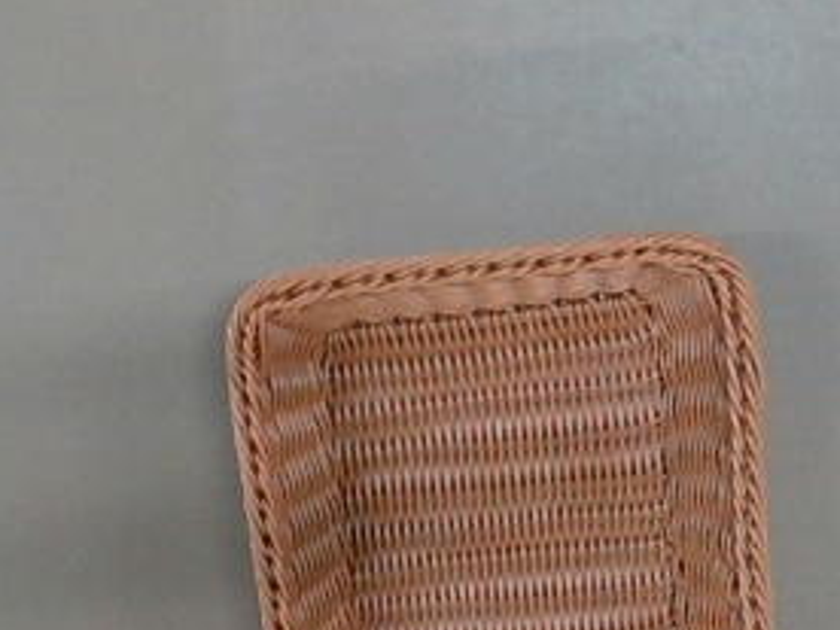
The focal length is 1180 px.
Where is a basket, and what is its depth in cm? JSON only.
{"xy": [503, 445], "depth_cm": 60.7}
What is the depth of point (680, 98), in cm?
57.4
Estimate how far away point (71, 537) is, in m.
0.63
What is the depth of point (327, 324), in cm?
58.9
